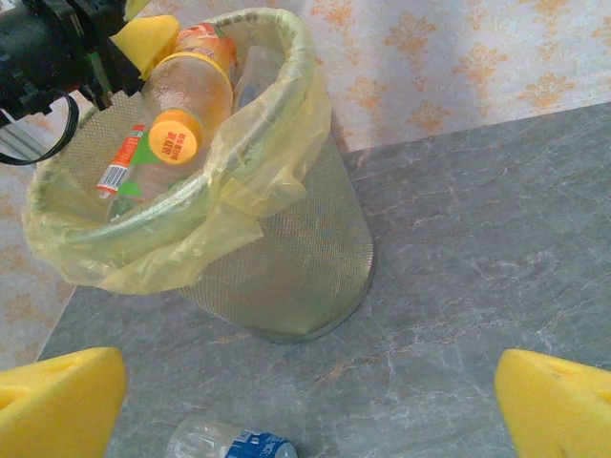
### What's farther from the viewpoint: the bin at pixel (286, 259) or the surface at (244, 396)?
That would be the surface at (244, 396).

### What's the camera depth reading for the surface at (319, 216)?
The surface at (319, 216) sits about 318 mm away.

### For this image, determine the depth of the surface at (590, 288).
Depth: 353 mm.

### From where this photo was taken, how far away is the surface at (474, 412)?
The surface at (474, 412) sits about 334 mm away.

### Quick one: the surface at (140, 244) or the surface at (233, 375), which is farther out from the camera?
Looks like the surface at (233, 375).

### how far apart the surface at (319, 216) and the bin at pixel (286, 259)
About 46 mm.

